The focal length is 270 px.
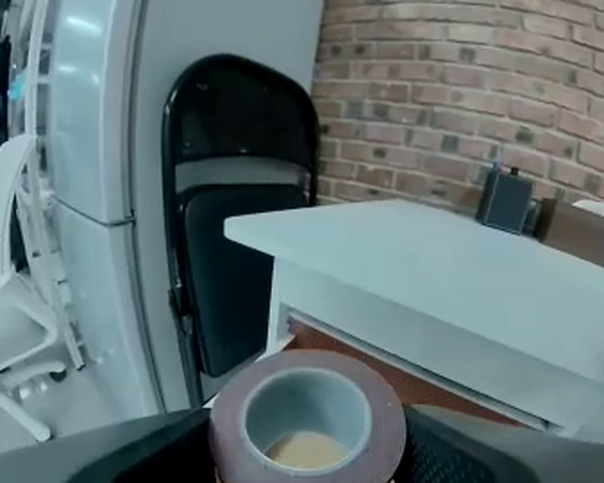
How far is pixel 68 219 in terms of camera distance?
0.522 m

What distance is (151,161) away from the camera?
41.9 cm

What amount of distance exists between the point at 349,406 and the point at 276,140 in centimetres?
58.4

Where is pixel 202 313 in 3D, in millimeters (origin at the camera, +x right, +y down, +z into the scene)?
(-190, 136, 485)

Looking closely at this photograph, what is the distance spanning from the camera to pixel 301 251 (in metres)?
0.200

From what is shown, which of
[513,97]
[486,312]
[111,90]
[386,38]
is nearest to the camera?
[486,312]

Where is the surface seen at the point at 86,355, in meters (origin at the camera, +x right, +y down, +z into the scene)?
(-0.838, 0.417, 0.826)

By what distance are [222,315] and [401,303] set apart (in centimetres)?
44.6

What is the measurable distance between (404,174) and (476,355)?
617 millimetres

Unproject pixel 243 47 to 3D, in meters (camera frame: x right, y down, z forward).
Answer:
(-0.120, -0.406, 0.503)

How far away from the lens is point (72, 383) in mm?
760

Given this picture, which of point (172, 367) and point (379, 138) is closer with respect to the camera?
point (172, 367)

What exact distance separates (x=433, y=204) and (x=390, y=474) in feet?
2.382

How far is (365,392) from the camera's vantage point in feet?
0.261

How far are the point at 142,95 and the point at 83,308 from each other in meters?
0.614

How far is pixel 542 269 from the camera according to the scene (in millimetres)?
265

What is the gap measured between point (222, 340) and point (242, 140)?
40.5cm

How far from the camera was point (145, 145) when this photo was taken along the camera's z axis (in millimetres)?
405

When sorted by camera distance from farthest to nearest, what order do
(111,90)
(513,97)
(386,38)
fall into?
(386,38) → (513,97) → (111,90)

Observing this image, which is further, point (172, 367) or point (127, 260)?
point (172, 367)

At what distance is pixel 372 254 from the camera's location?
0.218m

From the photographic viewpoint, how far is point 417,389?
234mm

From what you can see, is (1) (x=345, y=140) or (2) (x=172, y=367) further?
(1) (x=345, y=140)
